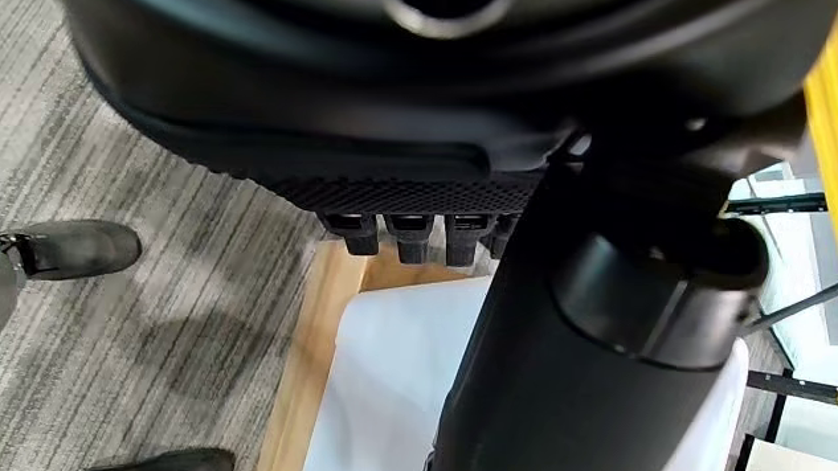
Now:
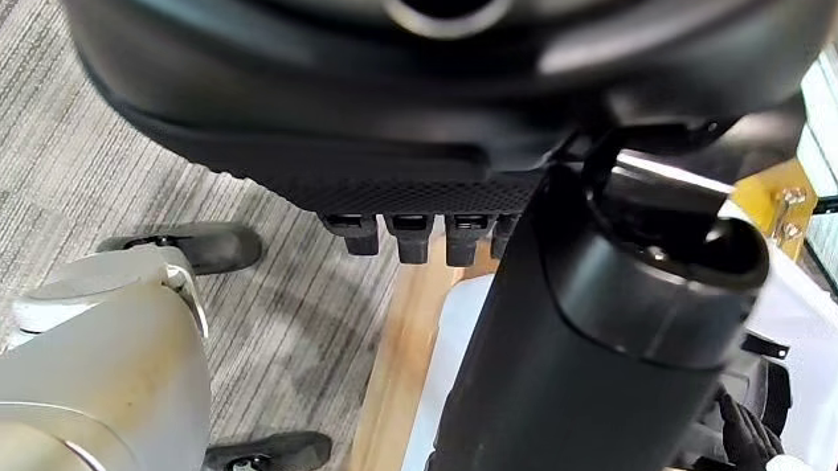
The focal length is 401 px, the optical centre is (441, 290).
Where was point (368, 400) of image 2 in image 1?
[276, 409]
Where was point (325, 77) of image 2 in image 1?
on the gripper
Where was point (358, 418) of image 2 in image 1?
[266, 429]
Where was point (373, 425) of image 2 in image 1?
[279, 438]
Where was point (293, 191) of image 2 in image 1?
on the gripper
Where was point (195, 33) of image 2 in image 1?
on the gripper
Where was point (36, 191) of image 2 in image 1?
out of view
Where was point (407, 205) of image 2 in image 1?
on the gripper
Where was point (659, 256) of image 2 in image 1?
on the gripper
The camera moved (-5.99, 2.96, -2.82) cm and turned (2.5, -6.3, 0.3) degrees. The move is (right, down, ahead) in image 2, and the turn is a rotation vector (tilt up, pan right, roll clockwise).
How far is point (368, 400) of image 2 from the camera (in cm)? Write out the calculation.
Match in image 1: (276, 409)
Lens distortion: small
Corrected for the turn = (276, 409) rotated by (-2.5, 6.3, -0.3) degrees = (324, 424)
Parallax in x = 324 - 368 = -44 px
Pixels from centre = 324 - 441 = -117 px
Depth = (focal length * move right - pixels from centre * move ahead) / parallax = (401 * (-5.99) - (-117) * (-2.82)) / (-44) = (-2401.99 - 329.94) / (-44) = -2731.93 / (-44) = 62.1 cm
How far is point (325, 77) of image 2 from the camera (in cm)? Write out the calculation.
Match in image 1: it moves with the camera, so can't triangulate
Estimated depth: about 4.5 cm
